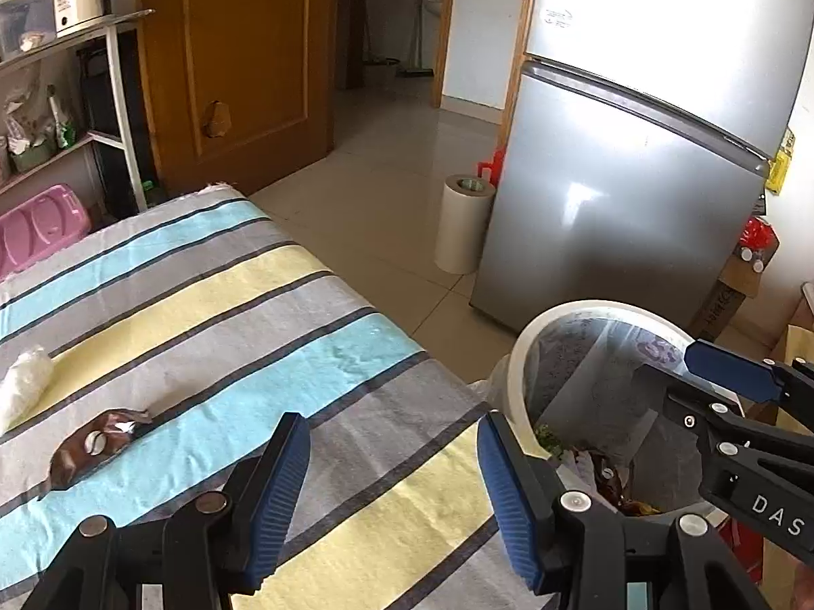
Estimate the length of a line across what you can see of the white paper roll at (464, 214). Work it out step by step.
Real size ≈ 27.9 cm
Opposite edges: (455, 274), (471, 175)
Size in pixels = √((471 - 455)² + (274 - 175)²) = 100 px
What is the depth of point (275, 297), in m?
0.286
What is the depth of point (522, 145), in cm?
70.2
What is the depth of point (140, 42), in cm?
76.8
